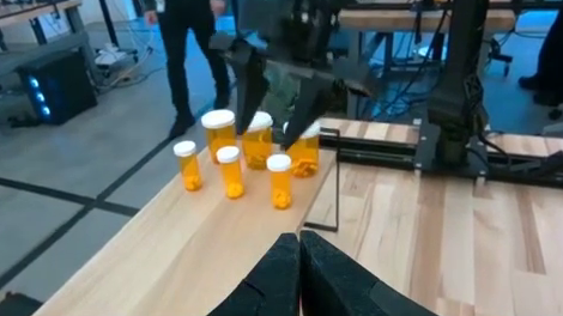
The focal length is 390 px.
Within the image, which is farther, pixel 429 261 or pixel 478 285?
pixel 429 261

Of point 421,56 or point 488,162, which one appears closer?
point 488,162

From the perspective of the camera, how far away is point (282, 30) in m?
0.366

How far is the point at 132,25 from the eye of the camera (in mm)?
5075

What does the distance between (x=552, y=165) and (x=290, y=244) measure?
734mm

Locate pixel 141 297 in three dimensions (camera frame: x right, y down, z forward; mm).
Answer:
(-132, 131, 350)

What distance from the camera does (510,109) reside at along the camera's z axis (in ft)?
9.140

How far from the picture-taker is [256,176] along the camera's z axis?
0.518 metres

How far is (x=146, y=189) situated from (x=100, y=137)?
37.37 inches

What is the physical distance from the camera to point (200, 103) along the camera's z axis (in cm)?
330.9

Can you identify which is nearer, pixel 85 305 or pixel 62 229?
pixel 85 305

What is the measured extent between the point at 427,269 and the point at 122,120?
303.7 cm

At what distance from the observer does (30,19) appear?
3.130 metres

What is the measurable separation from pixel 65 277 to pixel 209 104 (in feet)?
6.259

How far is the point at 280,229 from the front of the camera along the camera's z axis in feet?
1.385

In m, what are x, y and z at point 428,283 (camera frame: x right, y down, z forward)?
(0.199, 0.171, 0.528)

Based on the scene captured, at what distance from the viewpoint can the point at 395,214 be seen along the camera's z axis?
65.5cm

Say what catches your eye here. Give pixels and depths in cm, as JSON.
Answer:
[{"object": "orange bottles", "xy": [231, 169], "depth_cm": 45.6}]
